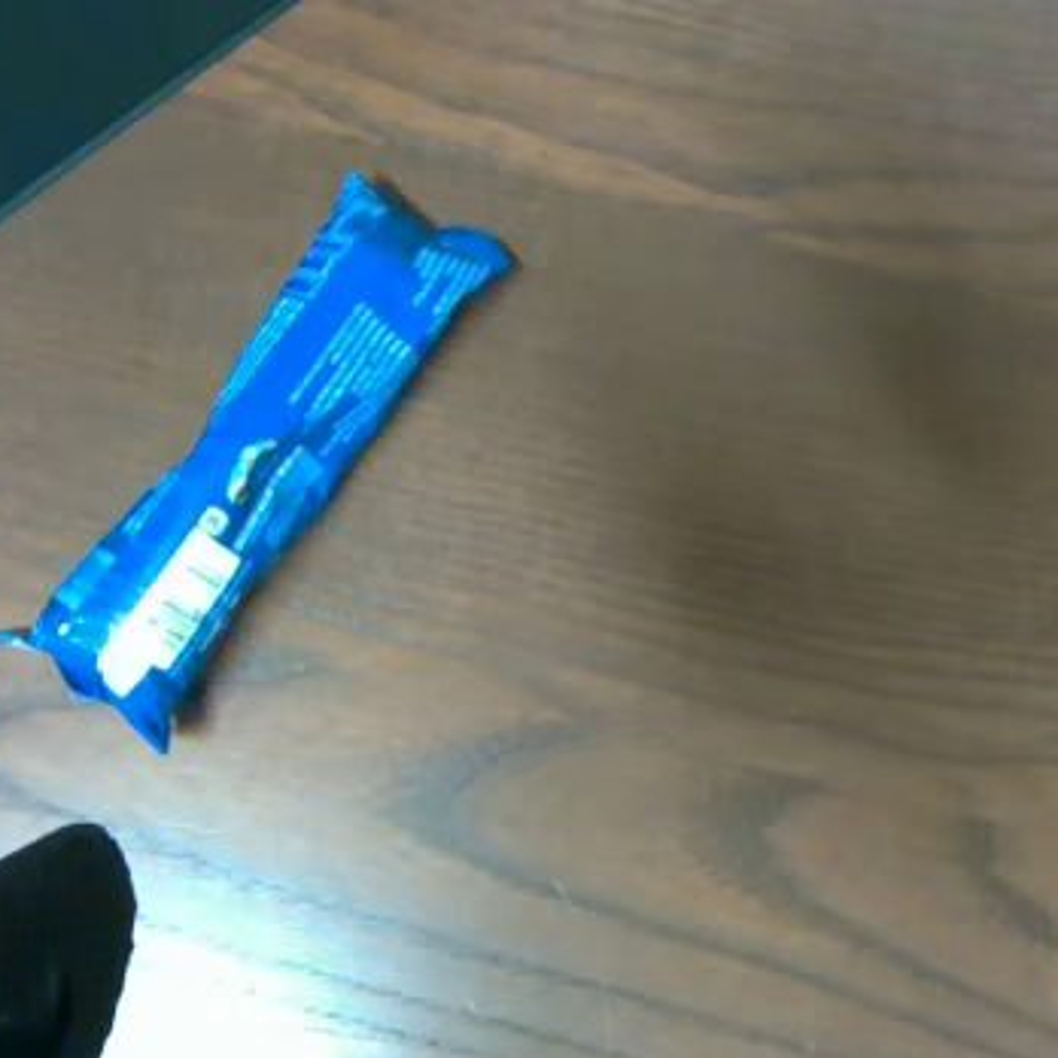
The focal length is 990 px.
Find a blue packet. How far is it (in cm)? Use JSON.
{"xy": [132, 621], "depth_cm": 26.6}
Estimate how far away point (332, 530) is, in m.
0.312
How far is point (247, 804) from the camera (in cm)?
29.2
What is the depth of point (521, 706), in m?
0.305
